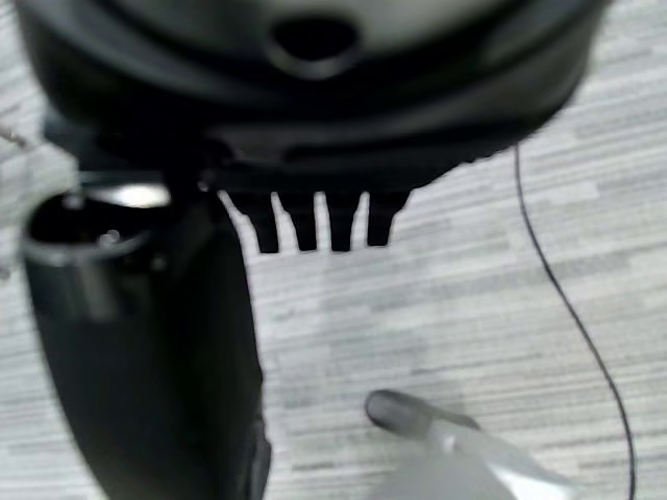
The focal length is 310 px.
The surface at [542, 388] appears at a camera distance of 54.0 centimetres.
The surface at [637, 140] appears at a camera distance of 58.0 centimetres.
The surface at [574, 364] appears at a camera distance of 53.7 centimetres.
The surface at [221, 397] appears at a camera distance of 9.2 centimetres.
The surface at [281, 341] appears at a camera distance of 66.0 centimetres.
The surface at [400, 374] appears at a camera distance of 59.0 centimetres.
